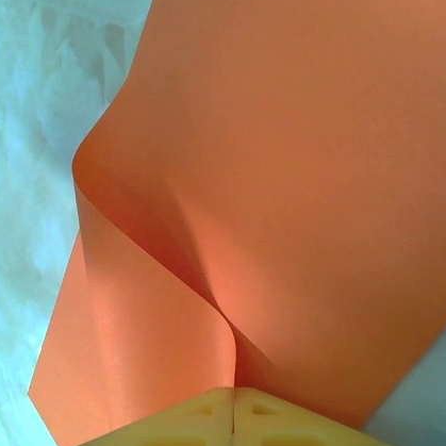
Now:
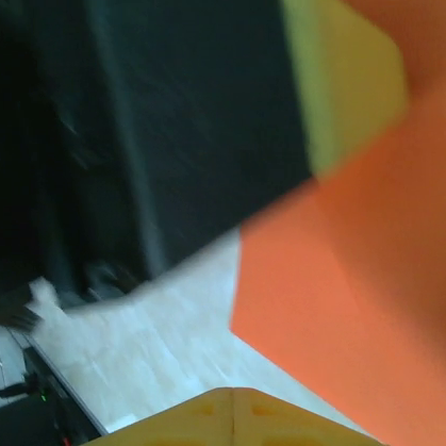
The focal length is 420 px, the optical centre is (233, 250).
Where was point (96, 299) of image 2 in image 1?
moved
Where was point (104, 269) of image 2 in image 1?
moved
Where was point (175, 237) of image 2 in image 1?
moved
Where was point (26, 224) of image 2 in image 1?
out of view
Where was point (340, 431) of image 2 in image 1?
on the gripper
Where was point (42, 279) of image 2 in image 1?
moved
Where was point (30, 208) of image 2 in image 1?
out of view
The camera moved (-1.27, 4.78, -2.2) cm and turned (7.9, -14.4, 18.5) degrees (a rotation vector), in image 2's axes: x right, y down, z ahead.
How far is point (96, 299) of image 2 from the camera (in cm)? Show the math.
Same point in image 1: it moved, so can't triangulate
Estimated depth ≈ 8.2 cm
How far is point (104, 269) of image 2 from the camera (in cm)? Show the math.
Same point in image 1: it moved, so can't triangulate
Estimated depth ≈ 7.9 cm
